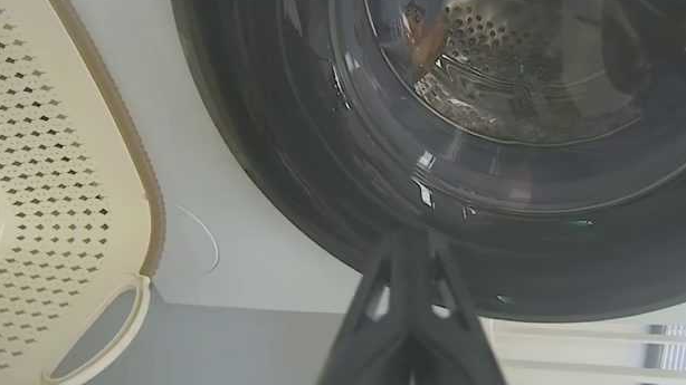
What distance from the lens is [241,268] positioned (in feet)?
1.916

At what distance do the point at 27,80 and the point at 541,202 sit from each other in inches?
16.00

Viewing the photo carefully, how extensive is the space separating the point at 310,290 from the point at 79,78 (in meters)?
0.283

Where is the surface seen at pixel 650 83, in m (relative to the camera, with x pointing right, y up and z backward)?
(0.217, 0.077, -0.361)

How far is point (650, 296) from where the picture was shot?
39.5cm

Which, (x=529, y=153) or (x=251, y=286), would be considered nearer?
(x=529, y=153)

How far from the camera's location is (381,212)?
0.430 meters

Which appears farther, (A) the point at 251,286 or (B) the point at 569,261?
(A) the point at 251,286

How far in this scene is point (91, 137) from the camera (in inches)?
18.63

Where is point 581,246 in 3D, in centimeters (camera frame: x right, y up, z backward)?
(17.9, -4.2, -40.1)

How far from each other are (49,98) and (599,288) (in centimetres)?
44.8

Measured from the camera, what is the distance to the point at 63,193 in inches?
19.93

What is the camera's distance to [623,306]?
0.406m

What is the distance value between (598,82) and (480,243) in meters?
0.152

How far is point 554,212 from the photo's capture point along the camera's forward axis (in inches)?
16.15

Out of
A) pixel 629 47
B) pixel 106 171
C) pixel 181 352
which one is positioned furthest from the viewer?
pixel 181 352

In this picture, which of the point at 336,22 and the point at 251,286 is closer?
the point at 336,22

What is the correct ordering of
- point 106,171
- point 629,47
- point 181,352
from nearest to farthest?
1. point 629,47
2. point 106,171
3. point 181,352

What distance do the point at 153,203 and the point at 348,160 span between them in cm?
18.2

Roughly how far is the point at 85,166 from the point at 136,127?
5.1 centimetres

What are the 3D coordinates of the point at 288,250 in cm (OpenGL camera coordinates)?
(-5.0, -5.6, -54.6)

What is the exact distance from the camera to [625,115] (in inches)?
15.02

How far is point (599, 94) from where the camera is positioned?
38.7 cm
